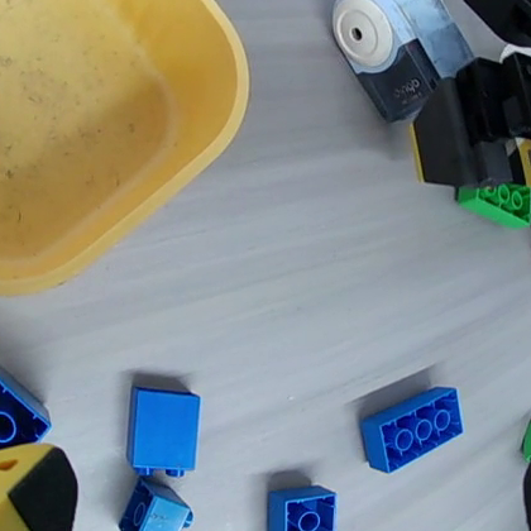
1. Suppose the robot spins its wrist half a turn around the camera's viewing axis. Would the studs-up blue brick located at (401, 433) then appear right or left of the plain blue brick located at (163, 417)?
left
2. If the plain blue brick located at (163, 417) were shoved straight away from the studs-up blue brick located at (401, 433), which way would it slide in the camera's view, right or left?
left
